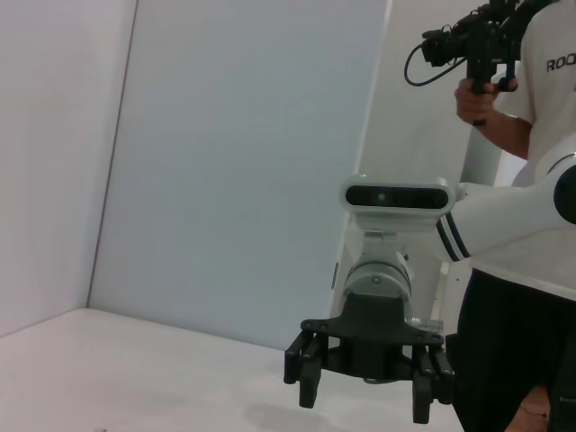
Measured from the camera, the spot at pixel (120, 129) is 87.4 cm away.
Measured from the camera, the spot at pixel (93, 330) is 78.1 cm away.
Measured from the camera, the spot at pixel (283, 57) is 85.0 cm away.
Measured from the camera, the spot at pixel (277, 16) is 84.7 cm away.
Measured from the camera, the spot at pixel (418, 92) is 173.8 cm away.
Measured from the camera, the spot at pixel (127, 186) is 87.9 cm away.
